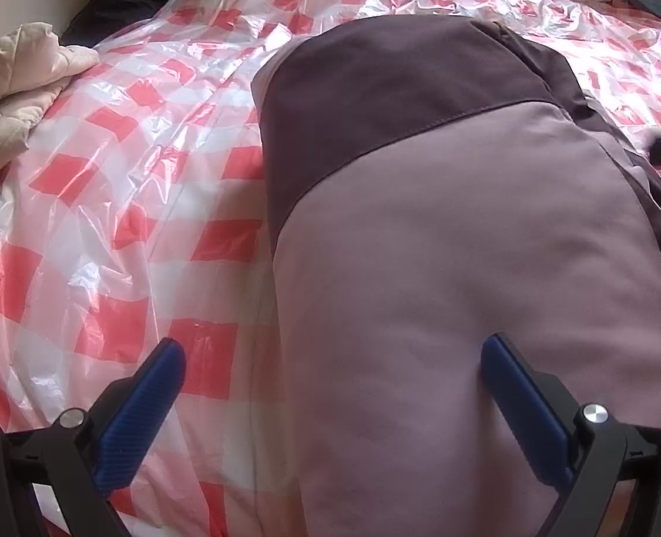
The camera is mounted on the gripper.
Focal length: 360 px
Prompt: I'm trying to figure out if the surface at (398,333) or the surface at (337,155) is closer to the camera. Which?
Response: the surface at (398,333)

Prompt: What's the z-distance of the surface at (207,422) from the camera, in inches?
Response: 8.1 inches

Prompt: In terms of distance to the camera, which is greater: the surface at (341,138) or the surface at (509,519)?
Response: the surface at (341,138)

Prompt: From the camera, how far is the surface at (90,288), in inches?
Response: 9.6 inches

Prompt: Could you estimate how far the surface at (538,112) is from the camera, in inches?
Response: 5.6 inches

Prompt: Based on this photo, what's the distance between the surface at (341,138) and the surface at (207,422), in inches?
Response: 7.3 inches

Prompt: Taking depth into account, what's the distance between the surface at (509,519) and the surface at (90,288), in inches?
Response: 11.8 inches

